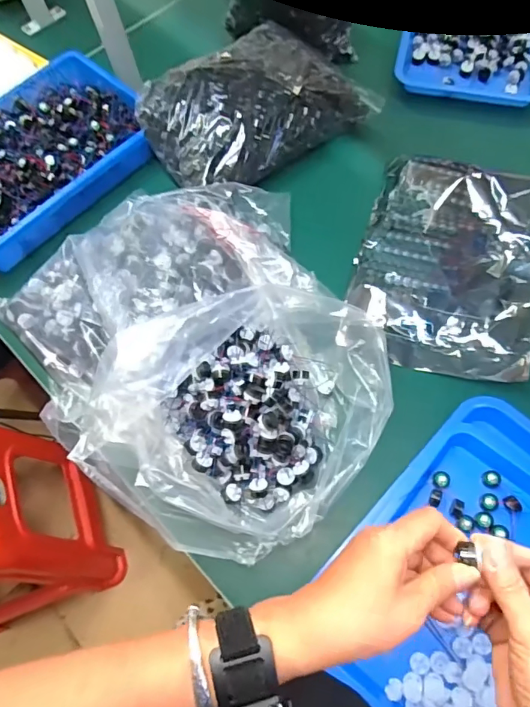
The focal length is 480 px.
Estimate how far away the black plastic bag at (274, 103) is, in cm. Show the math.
Opposite edges: (157, 158), (334, 64)
Physical size ≈ 31.7 cm
Size in the image = √((334 − 157)² + (158 − 64)²) = 200 px
Distance = focal length × physical size ÷ size in the image = 480 × 31.7 ÷ 200 = 76.1 cm
